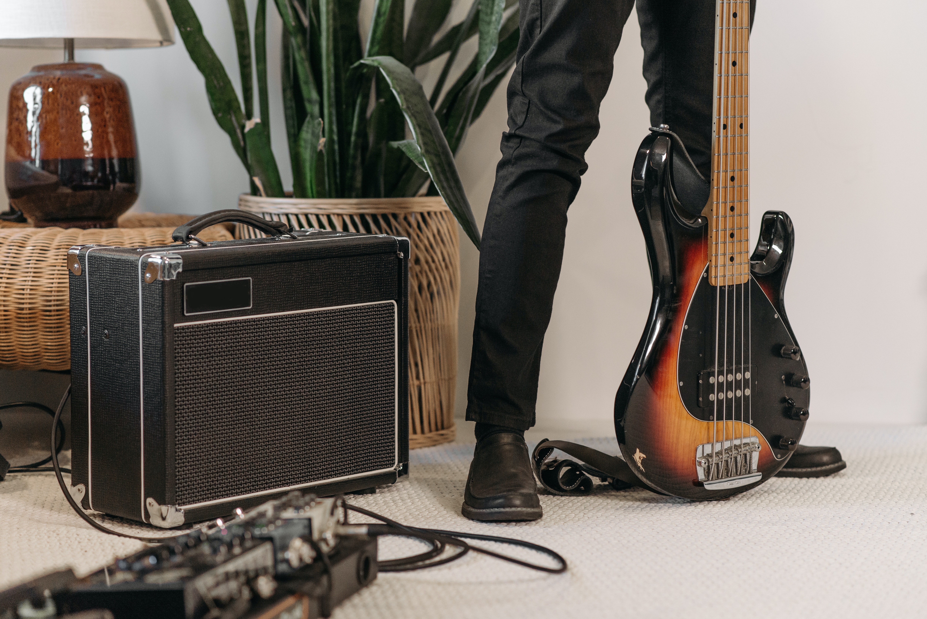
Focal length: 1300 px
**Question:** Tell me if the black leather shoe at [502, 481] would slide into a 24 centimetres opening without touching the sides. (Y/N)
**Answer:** Y

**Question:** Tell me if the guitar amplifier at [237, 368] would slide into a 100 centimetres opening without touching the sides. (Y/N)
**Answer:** Y

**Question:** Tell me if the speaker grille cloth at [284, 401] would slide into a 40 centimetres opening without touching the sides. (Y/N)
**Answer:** Y

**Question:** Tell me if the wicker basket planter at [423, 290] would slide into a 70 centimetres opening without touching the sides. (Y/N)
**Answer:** Y

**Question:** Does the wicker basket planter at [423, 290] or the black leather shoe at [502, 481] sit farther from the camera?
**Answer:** The wicker basket planter

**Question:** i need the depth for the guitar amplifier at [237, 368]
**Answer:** 64.4 inches

